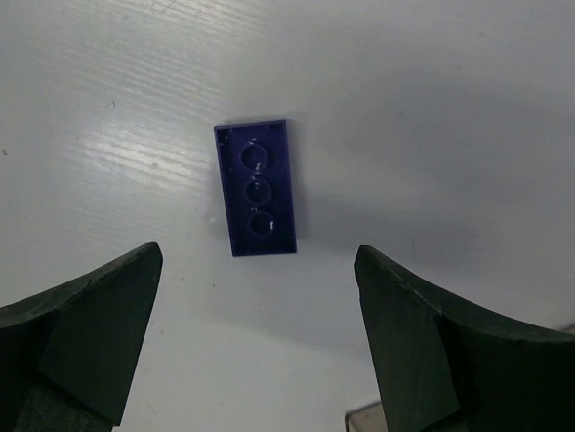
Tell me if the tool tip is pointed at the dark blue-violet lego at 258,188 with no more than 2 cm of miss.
Yes.
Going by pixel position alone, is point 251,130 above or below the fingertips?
Above.
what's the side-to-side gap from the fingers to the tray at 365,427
Right: 6.5 cm.
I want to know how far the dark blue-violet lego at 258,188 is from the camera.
18.1 cm.
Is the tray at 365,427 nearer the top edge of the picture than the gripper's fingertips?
No.
